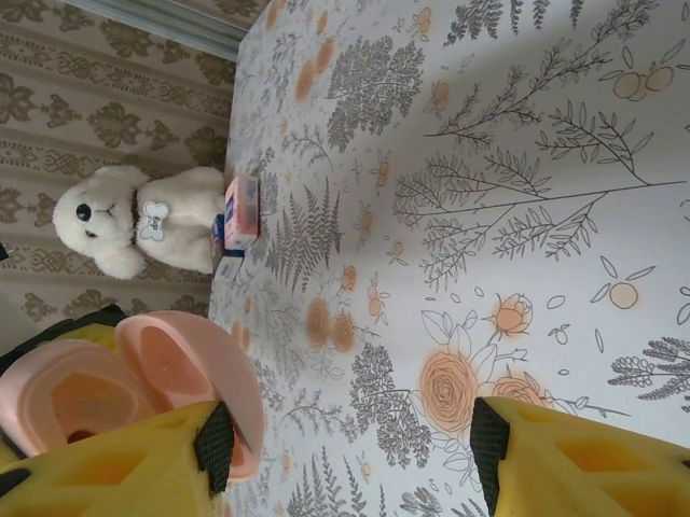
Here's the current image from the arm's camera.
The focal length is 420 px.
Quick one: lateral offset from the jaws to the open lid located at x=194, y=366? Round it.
3cm left to line up with the open lid located at x=194, y=366.
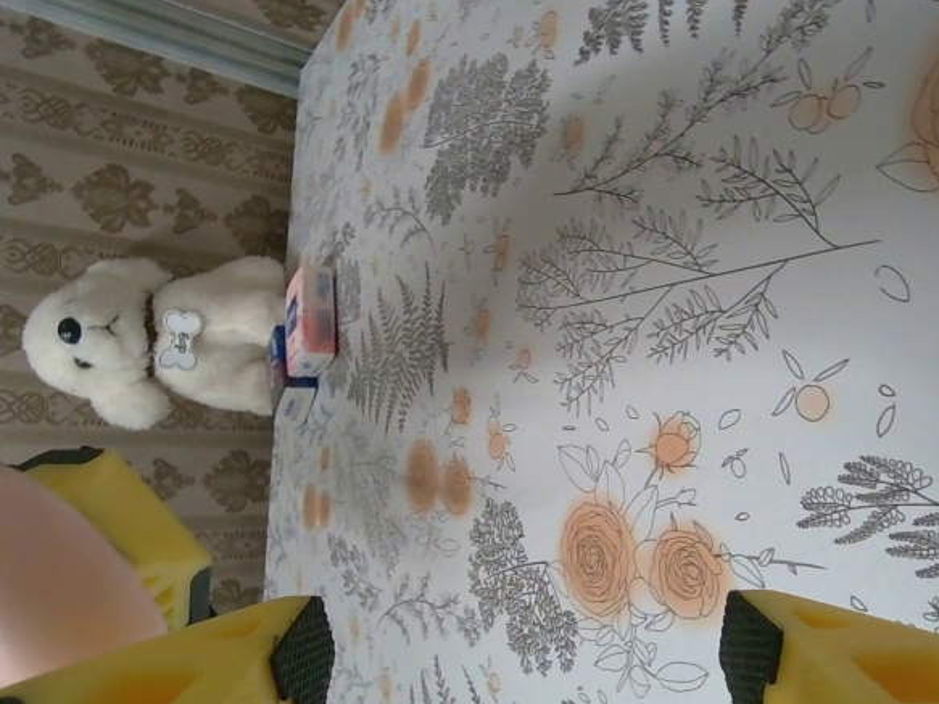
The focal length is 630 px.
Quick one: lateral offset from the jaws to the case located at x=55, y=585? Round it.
7cm left to line up with the case located at x=55, y=585.
